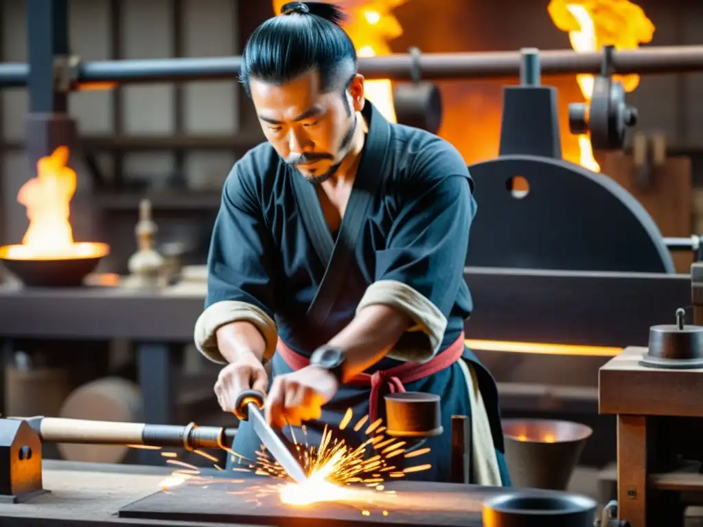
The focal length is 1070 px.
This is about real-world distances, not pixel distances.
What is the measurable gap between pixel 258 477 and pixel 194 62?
2.68 metres

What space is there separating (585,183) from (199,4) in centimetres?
463

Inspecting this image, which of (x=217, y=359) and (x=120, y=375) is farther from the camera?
(x=120, y=375)

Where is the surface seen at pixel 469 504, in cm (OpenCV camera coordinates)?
(22, 45, 198)

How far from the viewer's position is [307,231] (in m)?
2.39

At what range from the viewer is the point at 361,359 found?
215cm

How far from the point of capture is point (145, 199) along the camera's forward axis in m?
7.48

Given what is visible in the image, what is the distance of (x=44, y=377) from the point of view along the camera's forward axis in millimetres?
5059

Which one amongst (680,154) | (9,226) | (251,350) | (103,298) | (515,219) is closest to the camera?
(251,350)

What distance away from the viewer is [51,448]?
5312 mm

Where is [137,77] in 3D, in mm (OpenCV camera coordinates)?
(-923, -804, 4609)

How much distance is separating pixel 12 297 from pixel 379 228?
3041 mm

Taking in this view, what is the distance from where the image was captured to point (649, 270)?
3.50m

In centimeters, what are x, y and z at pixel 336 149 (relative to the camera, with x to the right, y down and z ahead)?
(-3, -24, 222)

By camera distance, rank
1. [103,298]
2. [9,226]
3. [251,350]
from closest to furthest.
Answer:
[251,350], [103,298], [9,226]

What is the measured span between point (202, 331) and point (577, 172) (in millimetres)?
1664

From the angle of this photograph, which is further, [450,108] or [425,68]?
[450,108]

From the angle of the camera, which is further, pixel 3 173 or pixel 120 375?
pixel 3 173

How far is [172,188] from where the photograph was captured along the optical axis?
25.0 feet

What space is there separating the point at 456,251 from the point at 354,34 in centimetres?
316

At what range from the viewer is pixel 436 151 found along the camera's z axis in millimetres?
2385

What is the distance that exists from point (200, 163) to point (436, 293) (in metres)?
5.66

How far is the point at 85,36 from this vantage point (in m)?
7.84
